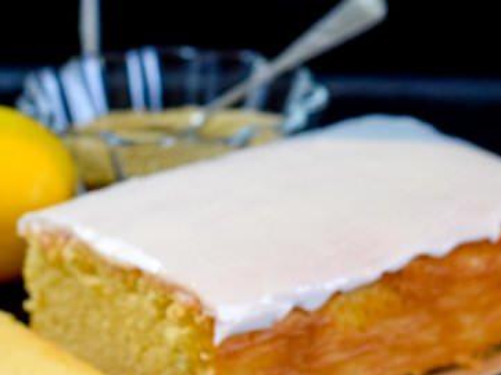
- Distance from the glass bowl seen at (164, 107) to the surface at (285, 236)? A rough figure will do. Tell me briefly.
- approx 23 centimeters
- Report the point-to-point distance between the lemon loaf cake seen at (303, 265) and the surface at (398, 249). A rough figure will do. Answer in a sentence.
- They're about 4 centimeters apart.
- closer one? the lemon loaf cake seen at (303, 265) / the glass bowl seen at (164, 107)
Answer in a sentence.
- It's the lemon loaf cake.
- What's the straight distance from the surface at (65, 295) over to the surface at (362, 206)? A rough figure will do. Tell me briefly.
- Just about 10 centimeters.
